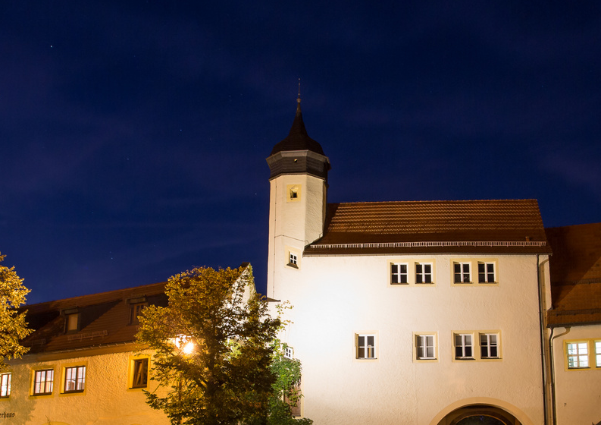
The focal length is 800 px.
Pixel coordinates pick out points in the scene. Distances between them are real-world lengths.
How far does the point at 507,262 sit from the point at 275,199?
10737 mm

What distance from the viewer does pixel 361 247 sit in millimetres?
34708

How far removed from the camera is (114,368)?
30.3 m

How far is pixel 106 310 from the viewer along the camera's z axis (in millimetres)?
34401

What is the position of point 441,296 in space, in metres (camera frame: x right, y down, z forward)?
(5.91, 3.53, 33.48)

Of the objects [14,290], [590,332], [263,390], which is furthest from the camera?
[590,332]

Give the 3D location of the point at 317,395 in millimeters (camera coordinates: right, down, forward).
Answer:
(734, 7638, 33015)

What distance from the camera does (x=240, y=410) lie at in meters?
18.7

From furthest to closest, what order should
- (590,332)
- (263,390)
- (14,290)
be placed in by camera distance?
(590,332)
(14,290)
(263,390)

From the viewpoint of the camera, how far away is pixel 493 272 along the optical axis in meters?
33.7

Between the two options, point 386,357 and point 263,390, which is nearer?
point 263,390

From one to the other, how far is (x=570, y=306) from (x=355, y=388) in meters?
9.30

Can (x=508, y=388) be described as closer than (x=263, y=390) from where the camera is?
No

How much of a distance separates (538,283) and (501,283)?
150 cm

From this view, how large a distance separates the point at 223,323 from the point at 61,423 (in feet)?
48.8

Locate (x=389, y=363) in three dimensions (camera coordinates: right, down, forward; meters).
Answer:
(3.68, 6.27, 32.81)

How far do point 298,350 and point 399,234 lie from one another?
22.6 feet

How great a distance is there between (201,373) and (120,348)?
475 inches

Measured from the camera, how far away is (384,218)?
122 ft

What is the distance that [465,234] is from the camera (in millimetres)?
35318

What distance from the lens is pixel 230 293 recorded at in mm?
20406

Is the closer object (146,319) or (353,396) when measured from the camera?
(146,319)

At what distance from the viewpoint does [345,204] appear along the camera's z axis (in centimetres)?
3862
